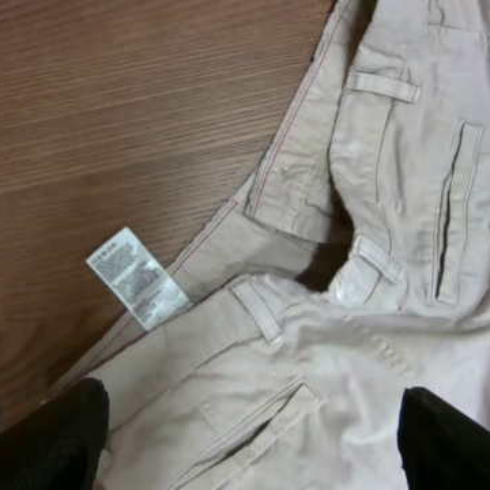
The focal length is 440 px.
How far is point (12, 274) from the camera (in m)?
0.300
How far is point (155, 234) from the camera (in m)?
0.314
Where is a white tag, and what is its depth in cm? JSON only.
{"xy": [123, 263], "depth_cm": 31.1}
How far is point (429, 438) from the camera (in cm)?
7.9
